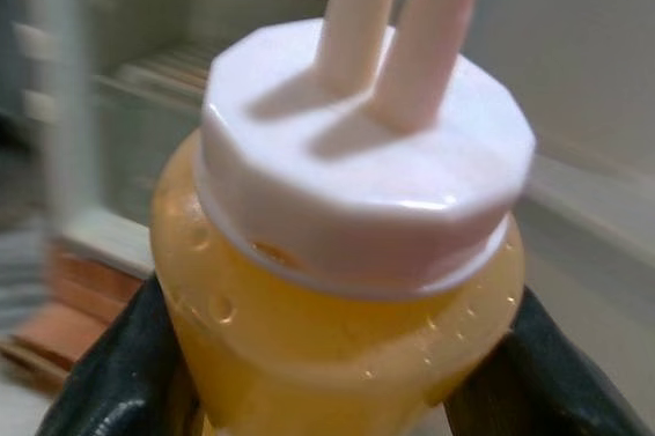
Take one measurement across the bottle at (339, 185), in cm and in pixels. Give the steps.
Real size ≈ 6.0 cm
Edges: (293, 23), (409, 428)
Size in the image = √((409 − 293)² + (428 − 23)²) = 421 px
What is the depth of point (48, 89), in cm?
57.5
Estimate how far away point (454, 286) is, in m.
0.060
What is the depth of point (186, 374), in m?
0.064
